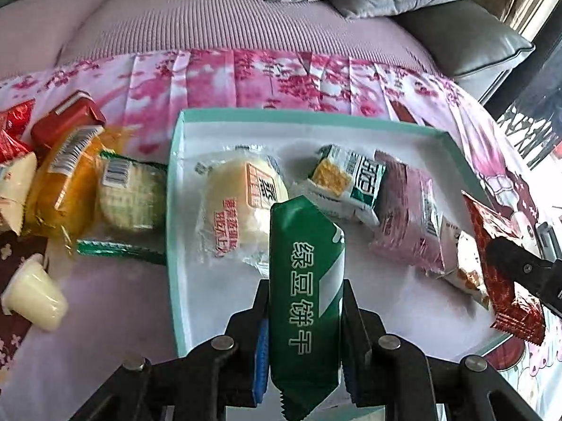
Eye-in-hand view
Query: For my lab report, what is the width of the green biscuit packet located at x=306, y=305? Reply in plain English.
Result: Just about 0.024 metres.
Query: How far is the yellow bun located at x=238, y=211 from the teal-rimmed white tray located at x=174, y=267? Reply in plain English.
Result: Roughly 0.047 metres.
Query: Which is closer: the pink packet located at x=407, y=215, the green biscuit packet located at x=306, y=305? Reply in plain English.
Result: Looks like the green biscuit packet.
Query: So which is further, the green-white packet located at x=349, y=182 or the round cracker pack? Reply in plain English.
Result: Farther: the green-white packet
